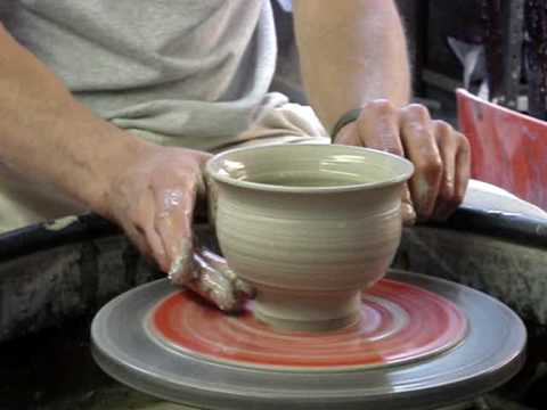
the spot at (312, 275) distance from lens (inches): 45.3
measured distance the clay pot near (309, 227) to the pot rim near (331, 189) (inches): 1.4
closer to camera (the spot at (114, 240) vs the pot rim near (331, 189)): pot rim near (331, 189)
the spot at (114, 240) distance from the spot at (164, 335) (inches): 7.6
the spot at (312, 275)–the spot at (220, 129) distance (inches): 17.4
